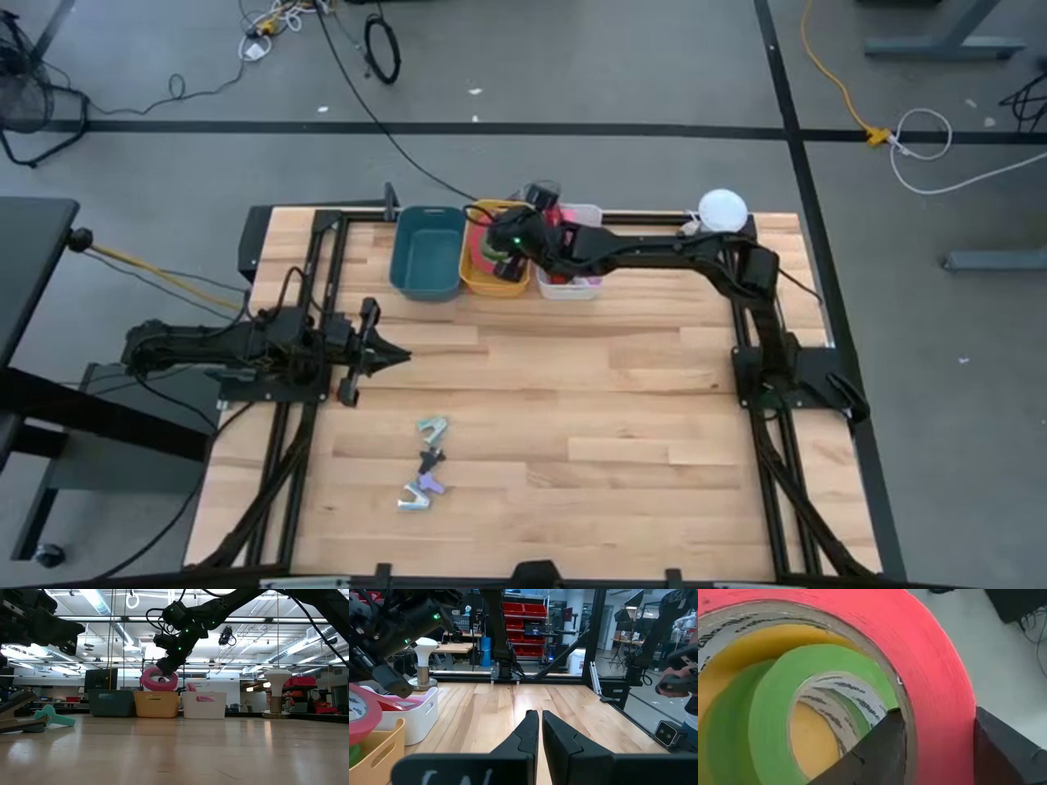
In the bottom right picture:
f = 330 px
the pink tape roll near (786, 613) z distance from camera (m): 0.11
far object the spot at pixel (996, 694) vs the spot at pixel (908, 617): spot at pixel (996, 694)
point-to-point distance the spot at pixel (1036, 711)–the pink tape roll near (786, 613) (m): 2.12
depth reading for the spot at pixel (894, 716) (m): 0.10
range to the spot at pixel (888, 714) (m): 0.10
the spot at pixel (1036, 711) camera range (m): 1.95
